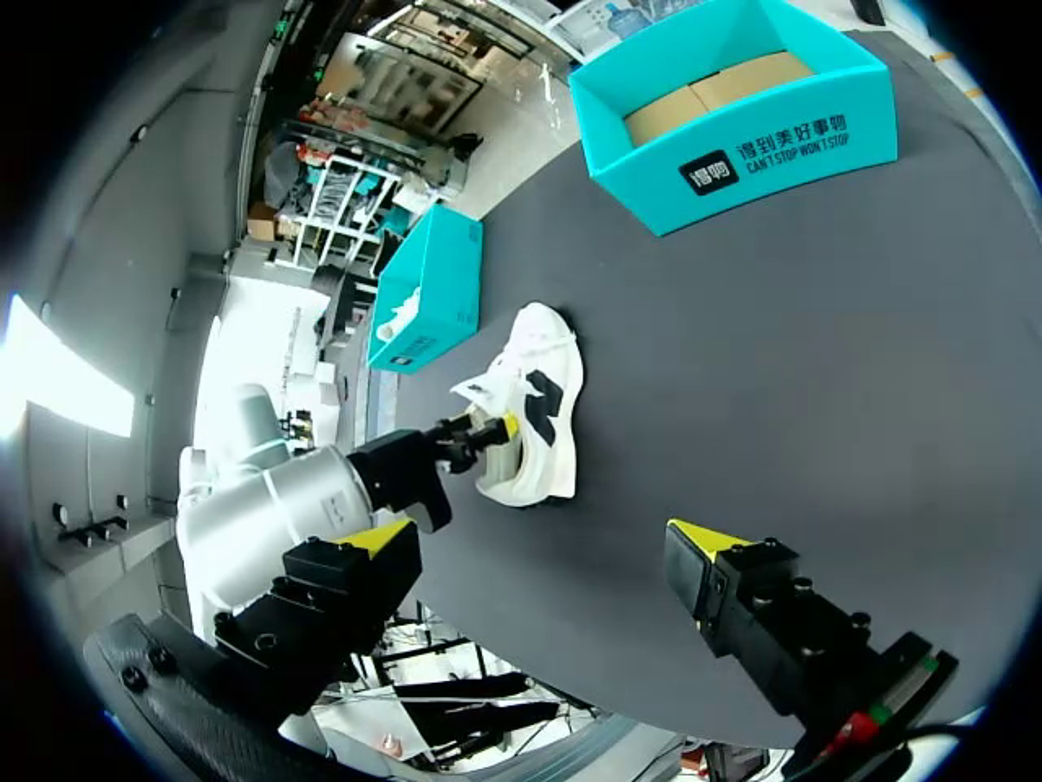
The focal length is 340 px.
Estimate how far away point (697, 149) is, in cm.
24.2
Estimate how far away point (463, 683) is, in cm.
117.0
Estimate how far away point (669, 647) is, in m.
0.31
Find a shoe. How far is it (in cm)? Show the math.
Position in the image: (529, 386)
Endpoints: (508, 339), (547, 497)
Apparent span = √((547 − 508)² + (497 − 339)²) = 163 px
Real span ≈ 22.0 cm
Depth = focal length × real span / apparent span = 340 × 22.0 / 163 = 45.9 cm
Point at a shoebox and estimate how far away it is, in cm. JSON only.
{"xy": [435, 261], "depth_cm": 63.6}
